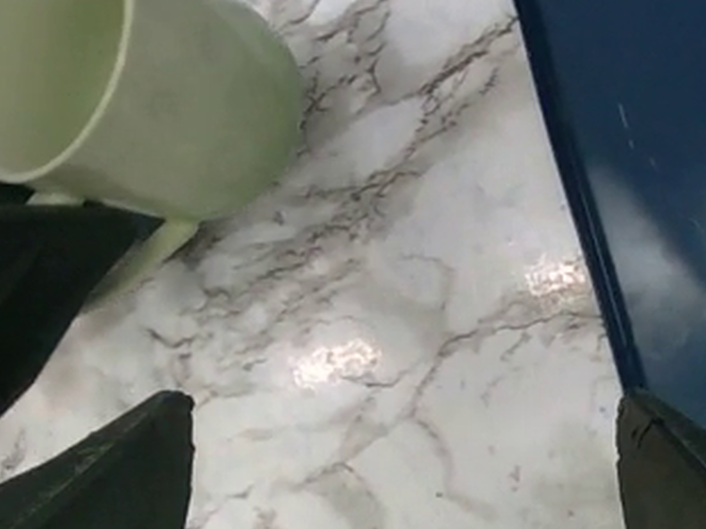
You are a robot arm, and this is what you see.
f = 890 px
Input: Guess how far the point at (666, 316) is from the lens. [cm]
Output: 32.0 cm.
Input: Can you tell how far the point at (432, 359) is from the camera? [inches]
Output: 14.6 in.
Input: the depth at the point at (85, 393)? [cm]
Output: 47.1 cm.
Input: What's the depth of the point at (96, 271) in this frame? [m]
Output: 0.299 m.
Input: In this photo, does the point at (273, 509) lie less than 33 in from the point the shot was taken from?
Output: Yes.
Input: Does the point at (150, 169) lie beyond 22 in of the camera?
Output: No.
